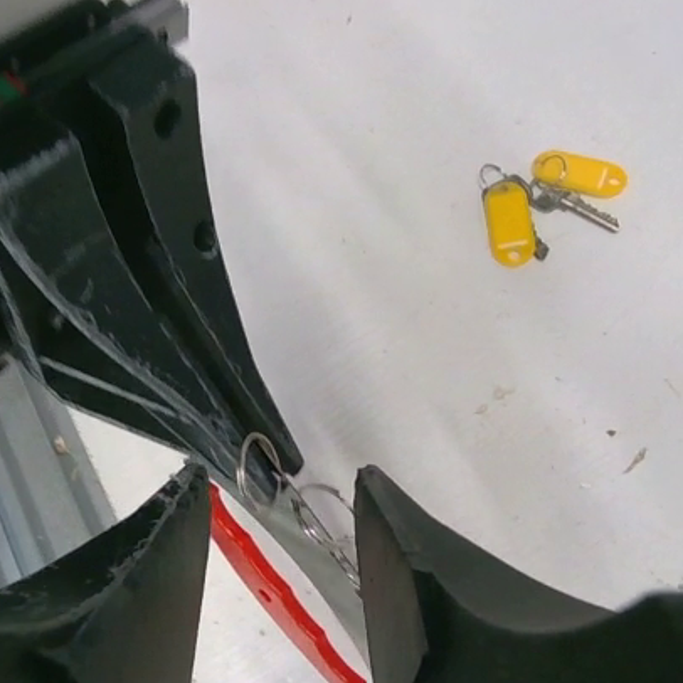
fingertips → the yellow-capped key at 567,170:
11.3in
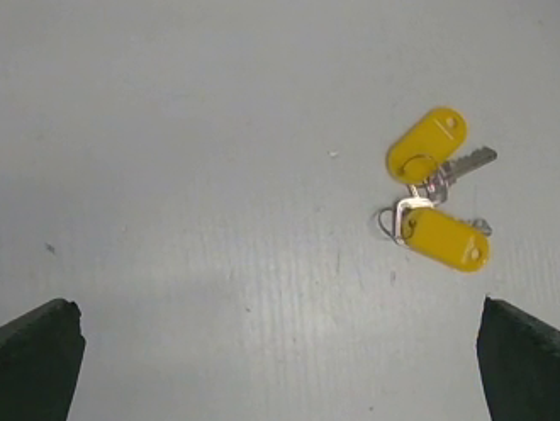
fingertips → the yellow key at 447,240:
7.6in
